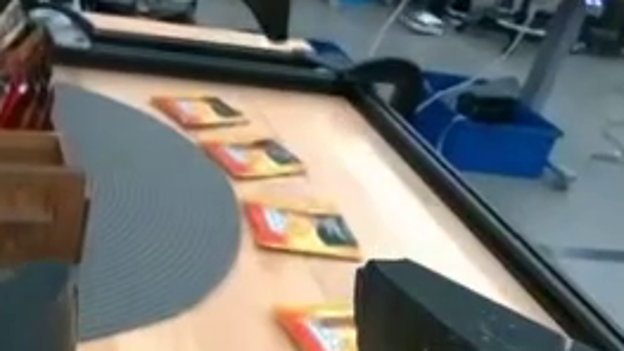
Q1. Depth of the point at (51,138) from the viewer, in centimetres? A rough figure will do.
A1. Roughly 48 centimetres.

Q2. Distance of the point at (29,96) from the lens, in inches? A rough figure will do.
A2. The point at (29,96) sits about 19 inches away.

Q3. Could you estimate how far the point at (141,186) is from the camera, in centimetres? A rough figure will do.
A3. 55 centimetres or so.

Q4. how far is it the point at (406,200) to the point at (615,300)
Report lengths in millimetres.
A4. 1761 millimetres or so.

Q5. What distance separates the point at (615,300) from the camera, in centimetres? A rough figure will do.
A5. It's about 224 centimetres away.

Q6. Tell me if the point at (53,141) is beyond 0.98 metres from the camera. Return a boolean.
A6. False

